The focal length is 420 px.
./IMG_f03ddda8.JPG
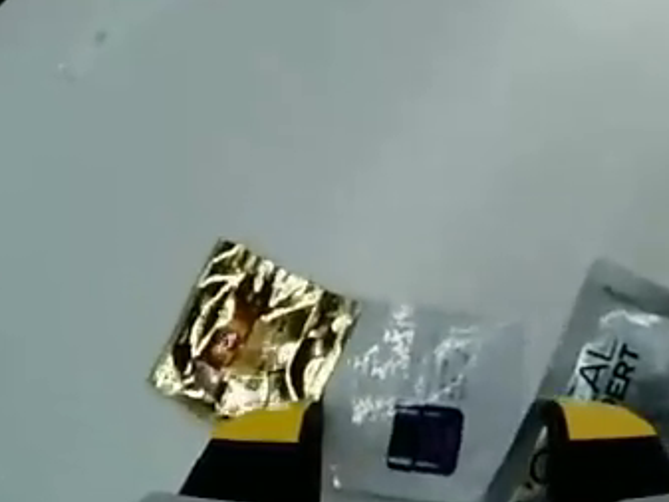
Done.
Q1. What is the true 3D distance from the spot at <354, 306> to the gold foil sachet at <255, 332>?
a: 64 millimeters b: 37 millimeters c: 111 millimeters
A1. b: 37 millimeters

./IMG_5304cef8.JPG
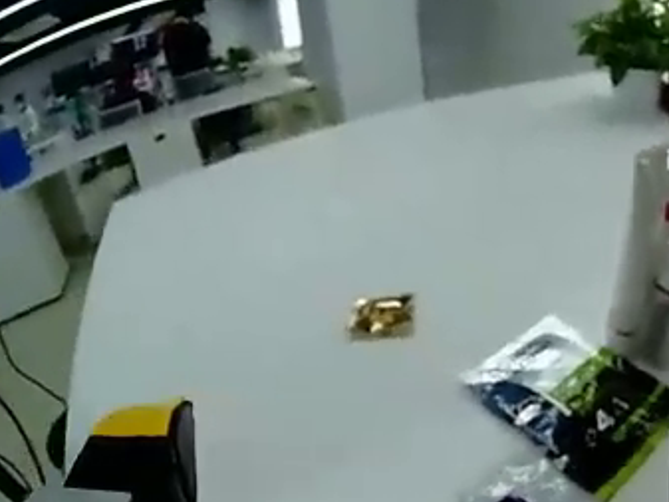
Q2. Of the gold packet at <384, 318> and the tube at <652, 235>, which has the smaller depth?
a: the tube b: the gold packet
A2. a: the tube

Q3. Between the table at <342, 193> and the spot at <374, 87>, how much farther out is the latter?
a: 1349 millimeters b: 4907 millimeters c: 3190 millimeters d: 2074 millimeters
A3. d: 2074 millimeters

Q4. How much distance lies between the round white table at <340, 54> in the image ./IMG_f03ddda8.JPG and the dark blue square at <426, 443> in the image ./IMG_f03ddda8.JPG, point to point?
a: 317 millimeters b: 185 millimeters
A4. b: 185 millimeters

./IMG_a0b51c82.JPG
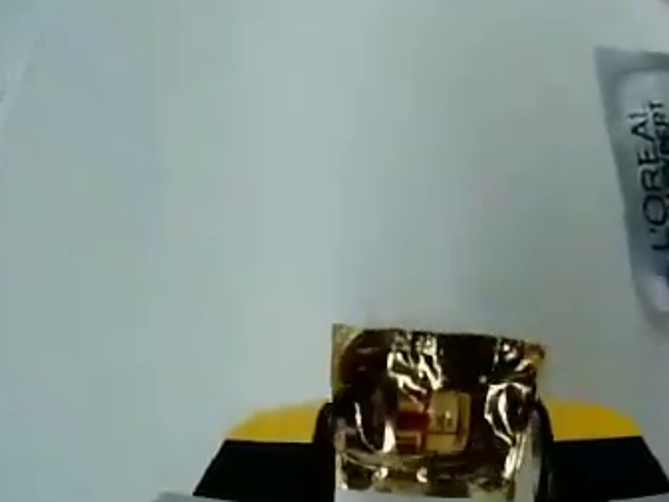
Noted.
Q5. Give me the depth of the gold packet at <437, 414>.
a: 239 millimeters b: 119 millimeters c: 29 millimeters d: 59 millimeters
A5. b: 119 millimeters

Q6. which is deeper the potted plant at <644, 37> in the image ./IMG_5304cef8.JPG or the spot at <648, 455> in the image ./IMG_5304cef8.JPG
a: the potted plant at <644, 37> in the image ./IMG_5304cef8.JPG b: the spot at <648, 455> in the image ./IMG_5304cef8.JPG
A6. a: the potted plant at <644, 37> in the image ./IMG_5304cef8.JPG

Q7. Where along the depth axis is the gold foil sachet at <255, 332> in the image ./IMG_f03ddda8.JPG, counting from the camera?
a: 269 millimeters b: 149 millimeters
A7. b: 149 millimeters

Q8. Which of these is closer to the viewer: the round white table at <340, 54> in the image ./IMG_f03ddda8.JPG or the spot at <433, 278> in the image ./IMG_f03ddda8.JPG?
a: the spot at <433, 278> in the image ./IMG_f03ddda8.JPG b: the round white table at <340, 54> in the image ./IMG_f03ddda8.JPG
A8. a: the spot at <433, 278> in the image ./IMG_f03ddda8.JPG

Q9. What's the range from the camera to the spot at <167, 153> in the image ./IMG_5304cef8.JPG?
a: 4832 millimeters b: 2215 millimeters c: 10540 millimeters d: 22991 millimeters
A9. b: 2215 millimeters

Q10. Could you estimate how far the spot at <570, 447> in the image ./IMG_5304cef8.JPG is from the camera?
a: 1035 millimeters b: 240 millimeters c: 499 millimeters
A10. b: 240 millimeters

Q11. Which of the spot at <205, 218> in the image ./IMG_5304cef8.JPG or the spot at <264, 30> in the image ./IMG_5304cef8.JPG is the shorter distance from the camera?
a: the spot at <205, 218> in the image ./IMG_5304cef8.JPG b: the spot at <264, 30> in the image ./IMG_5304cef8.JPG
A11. a: the spot at <205, 218> in the image ./IMG_5304cef8.JPG

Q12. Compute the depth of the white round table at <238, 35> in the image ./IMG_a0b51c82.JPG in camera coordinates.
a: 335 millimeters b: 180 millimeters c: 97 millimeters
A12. b: 180 millimeters

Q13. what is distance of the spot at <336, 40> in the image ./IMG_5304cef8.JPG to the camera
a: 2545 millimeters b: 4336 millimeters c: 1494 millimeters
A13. a: 2545 millimeters

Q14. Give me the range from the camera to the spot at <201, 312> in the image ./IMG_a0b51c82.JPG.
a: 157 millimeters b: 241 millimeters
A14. a: 157 millimeters

